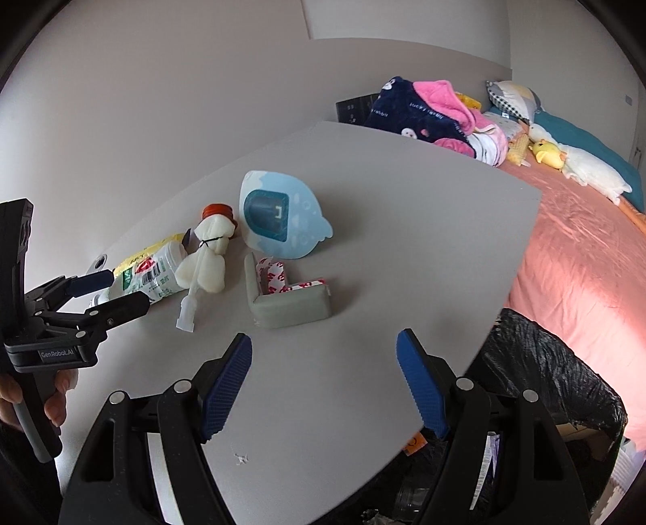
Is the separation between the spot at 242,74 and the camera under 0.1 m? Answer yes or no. no
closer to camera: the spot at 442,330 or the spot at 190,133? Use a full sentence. In the comparison between the spot at 442,330 and the spot at 190,133, the closer to the camera is the spot at 442,330.
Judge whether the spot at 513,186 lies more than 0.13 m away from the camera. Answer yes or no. yes
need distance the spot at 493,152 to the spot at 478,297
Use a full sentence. The Euclidean distance from the spot at 493,152 to the spot at 478,297 measures 0.733 m.
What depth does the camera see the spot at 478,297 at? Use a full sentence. The camera sees the spot at 478,297 at a depth of 0.171 m.
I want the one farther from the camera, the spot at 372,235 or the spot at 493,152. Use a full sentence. Checking the spot at 372,235 against the spot at 493,152, the farther from the camera turns out to be the spot at 493,152.
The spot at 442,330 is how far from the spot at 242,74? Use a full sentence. Measured point to point, the spot at 242,74 and the spot at 442,330 are 0.507 m apart.
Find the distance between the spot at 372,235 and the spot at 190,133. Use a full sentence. The straight-line distance between the spot at 372,235 and the spot at 190,133 is 0.375 m.
